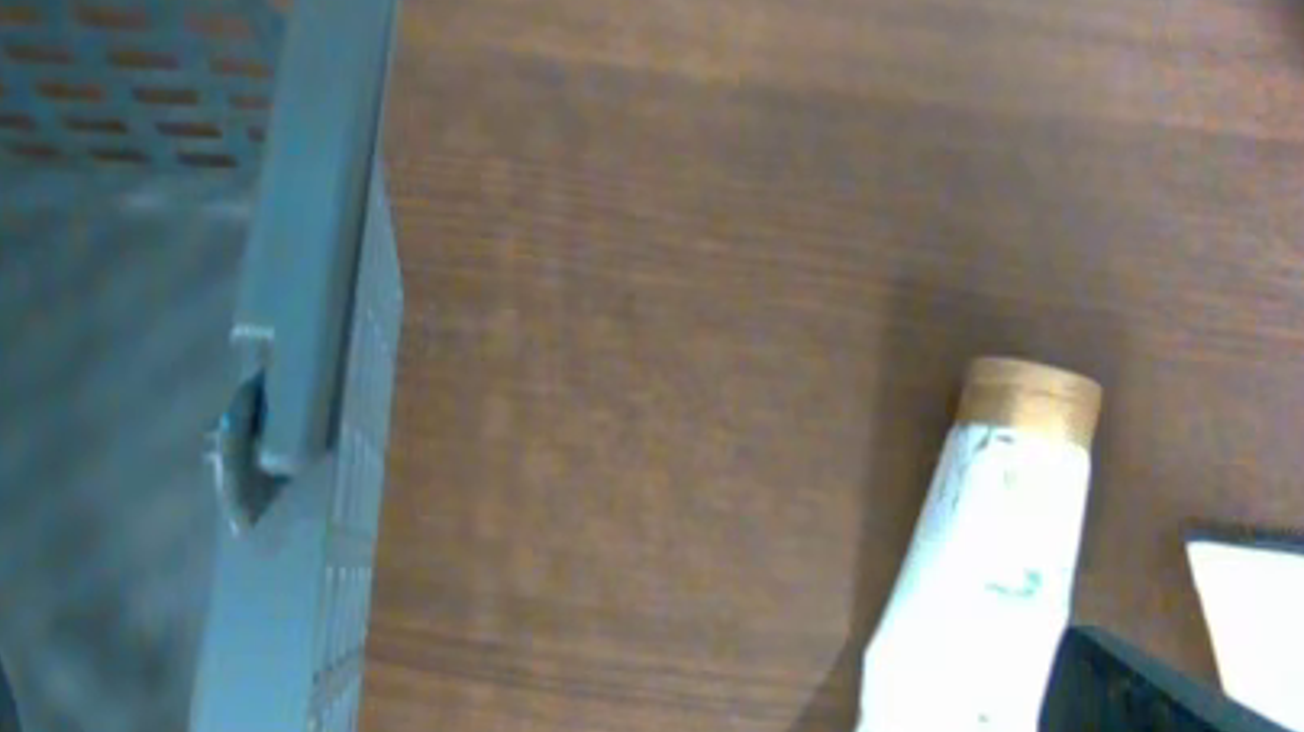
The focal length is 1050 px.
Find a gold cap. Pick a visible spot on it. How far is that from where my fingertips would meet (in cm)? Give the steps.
Where the fingertips would meet: at (526, 696), depth ≈ 9.5 cm
Gold cap: at (1031, 398), depth ≈ 38.7 cm
Forward = object depth - fingertip depth = 38.7 - 9.5 = 29.2 cm
Right of the fingertips ≈ 18.4 cm
Down from the fingertips ≈ -0.7 cm
Total distance = √(forward² + right² + down²) = √(29.2² + 18.4² + (-0.7)²) = 34.5 cm
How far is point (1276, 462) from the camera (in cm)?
41.7
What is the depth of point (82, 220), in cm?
42.2
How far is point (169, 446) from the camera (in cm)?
39.9
